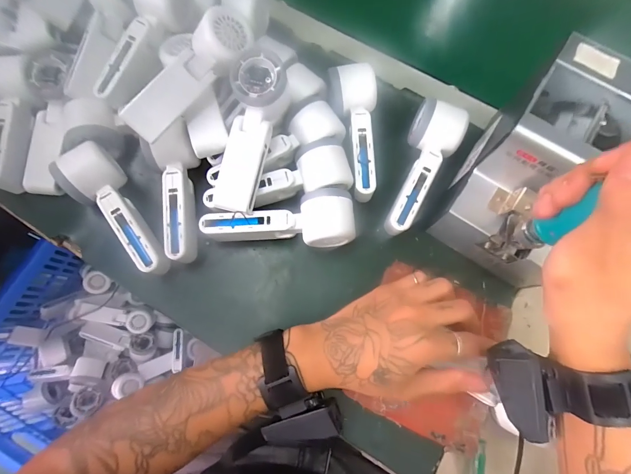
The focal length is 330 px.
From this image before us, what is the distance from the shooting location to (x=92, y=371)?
0.714 meters

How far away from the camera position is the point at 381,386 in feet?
0.888

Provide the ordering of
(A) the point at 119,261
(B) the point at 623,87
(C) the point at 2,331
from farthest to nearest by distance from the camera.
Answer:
(C) the point at 2,331
(A) the point at 119,261
(B) the point at 623,87

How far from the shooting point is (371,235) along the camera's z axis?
0.392 m

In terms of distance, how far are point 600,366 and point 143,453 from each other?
339 mm

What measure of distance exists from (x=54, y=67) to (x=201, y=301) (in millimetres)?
320

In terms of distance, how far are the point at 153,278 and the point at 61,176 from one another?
0.454 feet

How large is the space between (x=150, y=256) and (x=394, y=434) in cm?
31.6

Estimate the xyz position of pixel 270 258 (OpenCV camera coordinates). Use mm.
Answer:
(-52, 25, 381)

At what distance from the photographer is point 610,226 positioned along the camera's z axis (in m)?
0.180

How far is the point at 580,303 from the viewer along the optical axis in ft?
0.686

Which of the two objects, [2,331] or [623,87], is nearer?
[623,87]

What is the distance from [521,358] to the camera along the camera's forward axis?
0.240 metres

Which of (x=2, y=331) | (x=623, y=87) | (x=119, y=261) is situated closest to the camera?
(x=623, y=87)

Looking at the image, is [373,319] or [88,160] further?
[88,160]

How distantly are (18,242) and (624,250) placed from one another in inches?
35.48

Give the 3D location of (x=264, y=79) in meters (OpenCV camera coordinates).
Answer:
(-0.052, -0.160, 0.335)

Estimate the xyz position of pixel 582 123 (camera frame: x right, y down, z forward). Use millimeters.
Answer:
(236, -100, 290)

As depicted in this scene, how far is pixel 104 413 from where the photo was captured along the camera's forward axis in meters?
0.270

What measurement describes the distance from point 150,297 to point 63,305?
23.59 inches

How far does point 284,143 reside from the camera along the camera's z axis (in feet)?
1.219

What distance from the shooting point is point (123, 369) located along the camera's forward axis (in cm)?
75.3

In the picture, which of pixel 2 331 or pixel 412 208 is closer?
pixel 412 208
